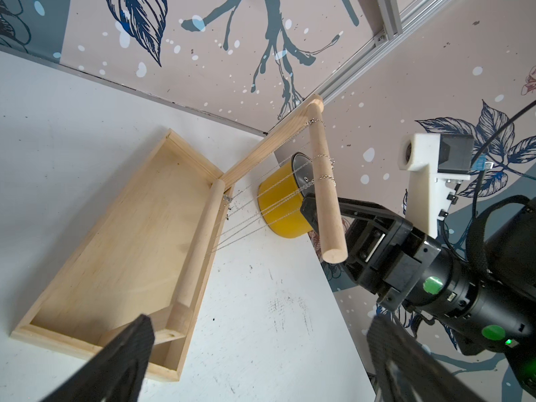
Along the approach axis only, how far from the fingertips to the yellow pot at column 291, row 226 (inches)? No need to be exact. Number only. 14
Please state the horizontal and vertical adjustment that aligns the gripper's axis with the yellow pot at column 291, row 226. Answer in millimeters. right 72 and down 197
